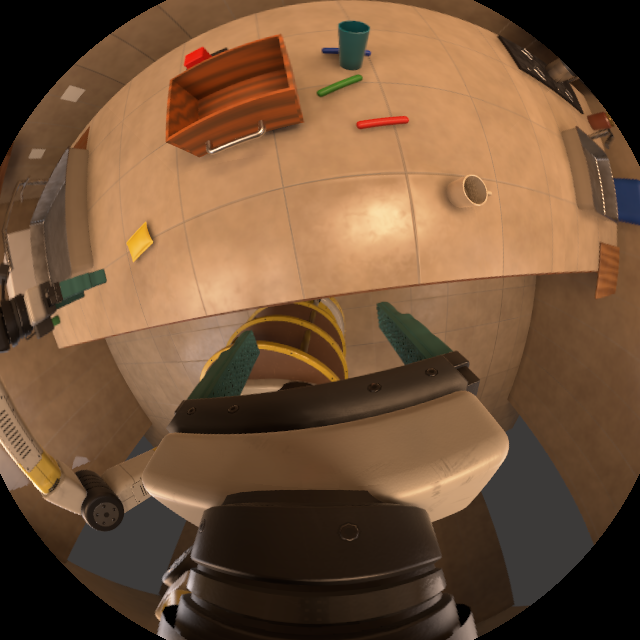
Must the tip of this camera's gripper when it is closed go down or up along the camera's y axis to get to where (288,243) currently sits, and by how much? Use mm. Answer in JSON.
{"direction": "up", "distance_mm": 192}

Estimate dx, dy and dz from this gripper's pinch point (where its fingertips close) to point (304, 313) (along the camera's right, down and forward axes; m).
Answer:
(-0.072, -0.040, 0.857)

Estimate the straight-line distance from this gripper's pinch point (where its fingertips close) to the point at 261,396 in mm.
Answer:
115

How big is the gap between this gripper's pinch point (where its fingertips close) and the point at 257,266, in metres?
0.390

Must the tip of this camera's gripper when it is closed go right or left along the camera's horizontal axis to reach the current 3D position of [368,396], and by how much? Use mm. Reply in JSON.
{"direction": "right", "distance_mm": 19}

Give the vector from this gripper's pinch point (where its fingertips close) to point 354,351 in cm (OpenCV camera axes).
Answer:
(26.7, 23.2, 142.0)

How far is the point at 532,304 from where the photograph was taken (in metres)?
1.333

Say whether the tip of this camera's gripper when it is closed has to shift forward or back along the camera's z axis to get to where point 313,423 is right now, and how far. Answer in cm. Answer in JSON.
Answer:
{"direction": "back", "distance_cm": 12.8}

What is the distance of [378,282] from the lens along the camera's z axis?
0.511 m

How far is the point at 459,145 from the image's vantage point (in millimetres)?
347

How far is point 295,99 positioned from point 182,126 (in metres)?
0.277

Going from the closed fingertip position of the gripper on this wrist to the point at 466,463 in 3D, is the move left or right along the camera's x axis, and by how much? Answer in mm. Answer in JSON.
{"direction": "right", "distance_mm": 36}

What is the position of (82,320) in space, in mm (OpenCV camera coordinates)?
(-1296, 3, 643)

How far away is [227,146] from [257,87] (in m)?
0.245

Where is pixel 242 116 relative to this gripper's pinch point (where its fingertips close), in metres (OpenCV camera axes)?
(-0.151, -0.414, 0.083)

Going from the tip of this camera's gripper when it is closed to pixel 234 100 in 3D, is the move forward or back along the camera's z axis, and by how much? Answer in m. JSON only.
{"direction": "forward", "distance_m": 0.121}

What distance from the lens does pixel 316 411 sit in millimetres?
62

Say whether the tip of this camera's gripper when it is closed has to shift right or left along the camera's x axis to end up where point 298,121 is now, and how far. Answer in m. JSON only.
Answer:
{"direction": "left", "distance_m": 0.045}

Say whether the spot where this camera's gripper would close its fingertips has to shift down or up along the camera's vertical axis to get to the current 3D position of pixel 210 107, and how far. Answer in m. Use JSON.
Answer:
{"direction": "up", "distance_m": 0.574}
